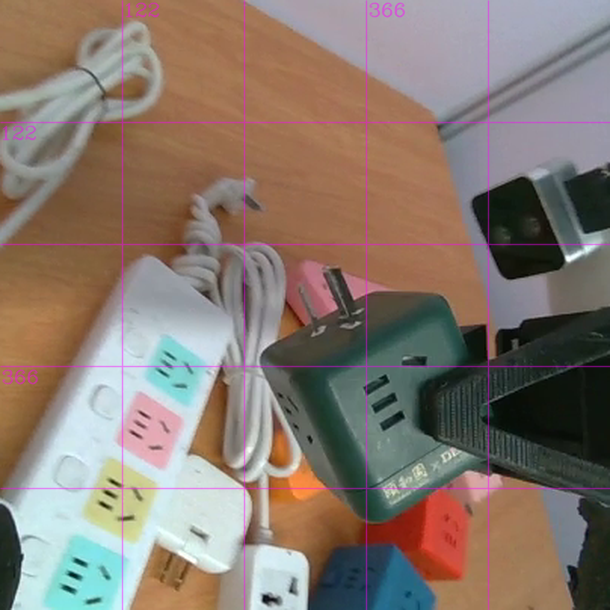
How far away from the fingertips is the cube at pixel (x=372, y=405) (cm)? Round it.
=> 9
